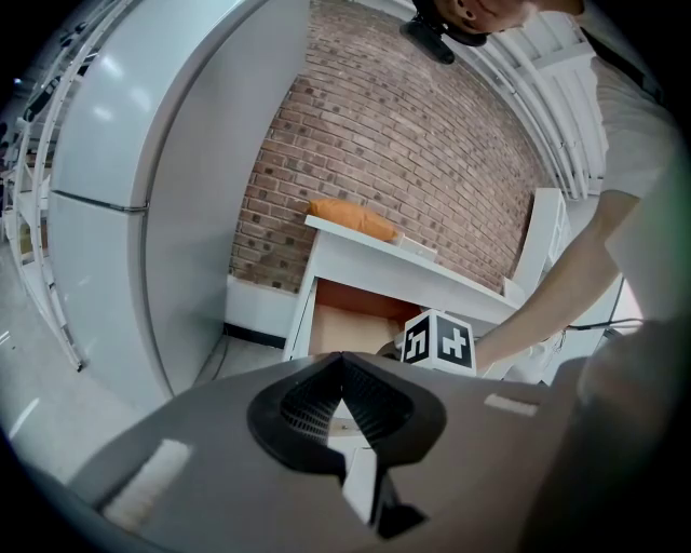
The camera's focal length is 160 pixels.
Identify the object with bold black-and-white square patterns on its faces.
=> A cube with printed markers
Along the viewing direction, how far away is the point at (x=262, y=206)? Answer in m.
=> 0.687
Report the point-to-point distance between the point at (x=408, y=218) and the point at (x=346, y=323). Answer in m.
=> 0.713
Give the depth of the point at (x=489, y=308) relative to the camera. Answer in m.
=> 0.386
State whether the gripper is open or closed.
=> The gripper's black fingers appear closed, with their tips touching.
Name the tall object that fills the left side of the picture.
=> It is a large, light grey refrigerator with two doors.
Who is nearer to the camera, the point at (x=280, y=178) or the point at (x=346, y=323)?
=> point at (x=346, y=323)
